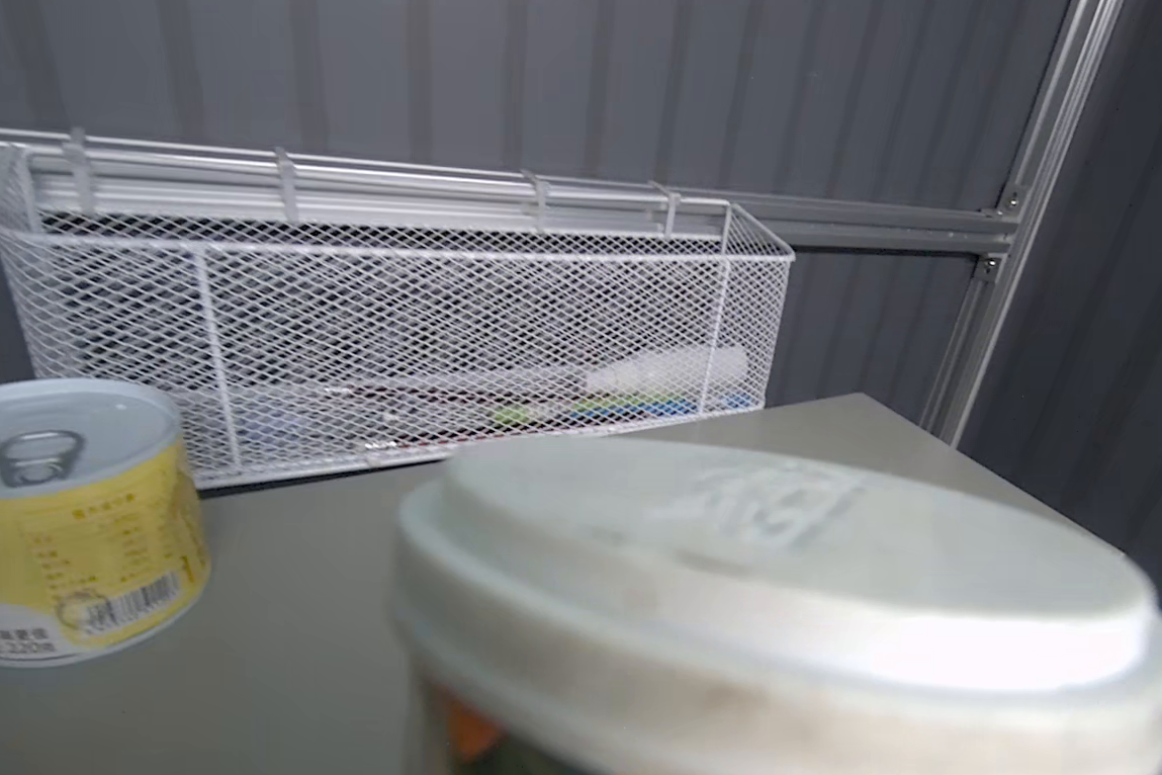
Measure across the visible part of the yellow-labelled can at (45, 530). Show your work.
True size ≈ 9.3 cm
Opposite edges: (11, 384), (75, 658)
Apparent size = √((75 − 11)² + (658 − 384)²) = 281 px
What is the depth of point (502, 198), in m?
0.42
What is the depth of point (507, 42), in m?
0.40
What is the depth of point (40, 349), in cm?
26.3
